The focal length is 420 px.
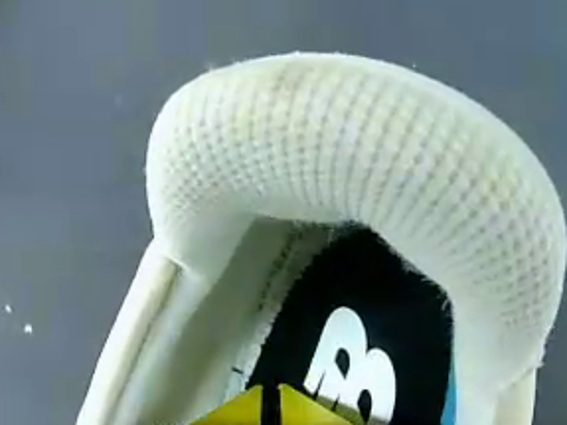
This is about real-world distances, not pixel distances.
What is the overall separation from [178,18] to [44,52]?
0.252 ft

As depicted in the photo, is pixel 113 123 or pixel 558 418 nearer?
pixel 558 418

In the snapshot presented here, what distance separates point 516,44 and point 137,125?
0.557 feet

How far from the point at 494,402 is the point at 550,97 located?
0.466 ft

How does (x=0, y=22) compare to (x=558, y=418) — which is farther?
(x=0, y=22)

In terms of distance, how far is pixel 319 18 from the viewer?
0.552ft

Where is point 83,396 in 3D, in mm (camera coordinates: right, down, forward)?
(-78, 71, 139)

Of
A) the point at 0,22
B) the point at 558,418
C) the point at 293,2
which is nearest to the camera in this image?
the point at 558,418

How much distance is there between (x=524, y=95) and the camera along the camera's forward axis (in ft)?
0.494

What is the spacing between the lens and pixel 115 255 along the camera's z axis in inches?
5.96

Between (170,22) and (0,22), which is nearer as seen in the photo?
(170,22)

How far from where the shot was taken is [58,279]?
5.97 inches

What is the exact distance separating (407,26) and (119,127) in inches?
5.13

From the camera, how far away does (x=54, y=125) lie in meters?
0.170

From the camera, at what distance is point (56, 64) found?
0.180 meters

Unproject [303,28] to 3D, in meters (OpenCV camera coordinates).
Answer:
(0.009, -0.079, 0.168)

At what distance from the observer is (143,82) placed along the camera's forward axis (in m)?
0.169

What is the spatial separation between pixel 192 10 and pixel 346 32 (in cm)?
7.2

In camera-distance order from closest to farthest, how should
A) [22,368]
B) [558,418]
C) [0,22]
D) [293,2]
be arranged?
[558,418], [22,368], [293,2], [0,22]

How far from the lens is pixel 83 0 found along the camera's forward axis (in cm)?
18.9

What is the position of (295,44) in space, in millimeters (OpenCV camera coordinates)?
(5, -71, 166)

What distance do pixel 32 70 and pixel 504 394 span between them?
0.234m

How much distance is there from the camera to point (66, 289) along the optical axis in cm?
15.0
